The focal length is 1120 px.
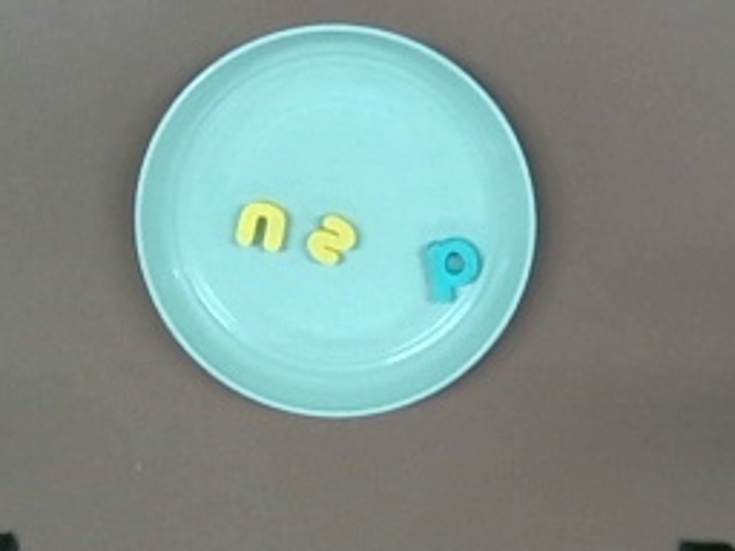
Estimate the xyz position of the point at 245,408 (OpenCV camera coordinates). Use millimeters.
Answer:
(-64, 70, 609)

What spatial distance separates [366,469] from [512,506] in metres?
0.082

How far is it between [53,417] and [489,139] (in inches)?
10.94

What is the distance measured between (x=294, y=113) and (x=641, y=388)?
23.4cm

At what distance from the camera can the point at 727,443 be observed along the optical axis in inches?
23.58

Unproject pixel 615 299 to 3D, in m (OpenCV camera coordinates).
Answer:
(0.131, 0.012, 0.582)

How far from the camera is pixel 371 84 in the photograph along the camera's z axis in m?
0.553

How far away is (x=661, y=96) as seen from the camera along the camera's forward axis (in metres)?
0.555

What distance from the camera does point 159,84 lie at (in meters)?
0.567

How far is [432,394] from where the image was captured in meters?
0.576

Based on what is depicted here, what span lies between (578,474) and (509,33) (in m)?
0.240

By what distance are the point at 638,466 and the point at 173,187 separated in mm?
288

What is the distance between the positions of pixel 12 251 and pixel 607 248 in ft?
1.019

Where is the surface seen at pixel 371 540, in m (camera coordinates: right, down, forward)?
(0.003, 0.143, 0.624)

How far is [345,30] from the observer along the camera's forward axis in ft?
1.741

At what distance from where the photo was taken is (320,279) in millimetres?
582

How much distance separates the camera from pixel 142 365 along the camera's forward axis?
60.6 cm

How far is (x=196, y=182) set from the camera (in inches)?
22.31
